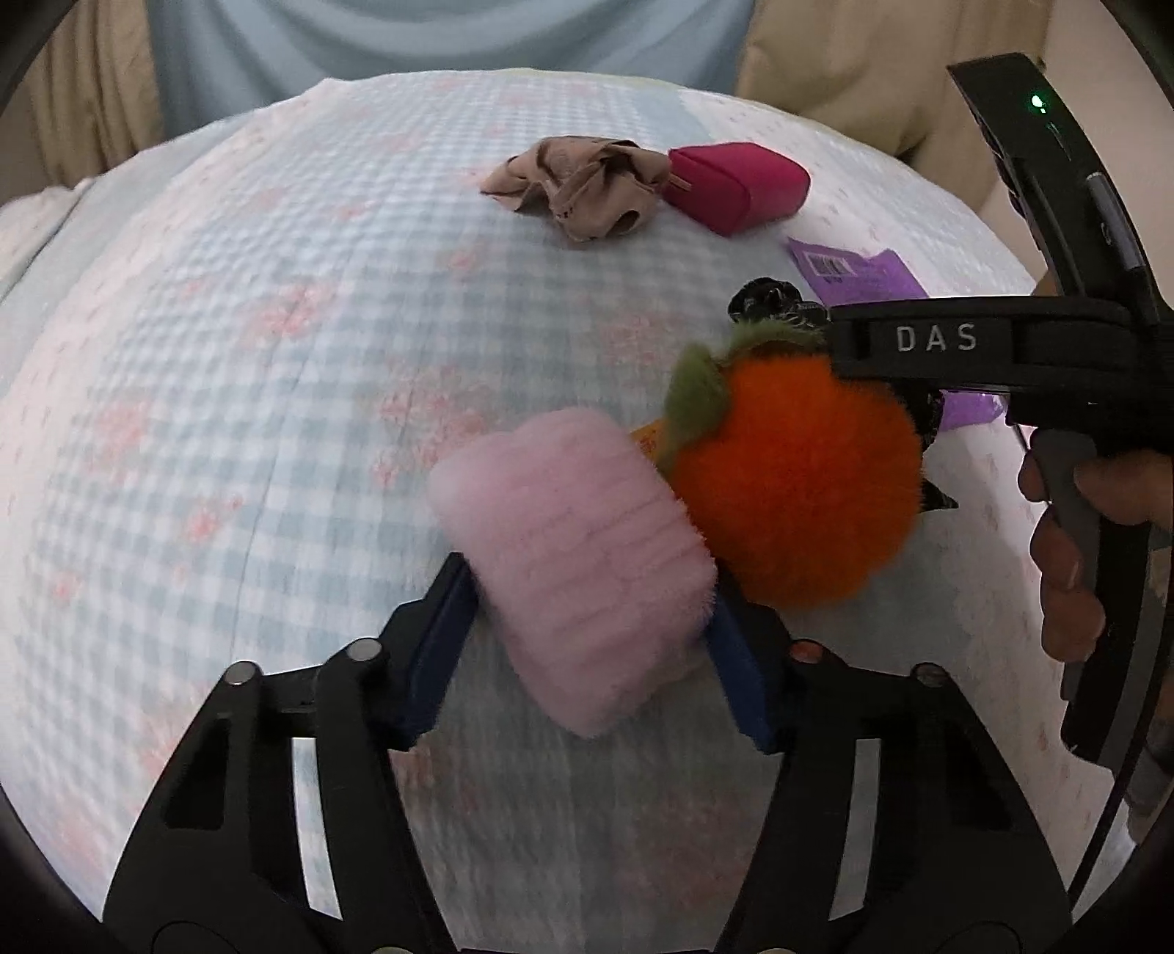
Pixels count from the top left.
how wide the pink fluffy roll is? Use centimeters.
5.4 cm.
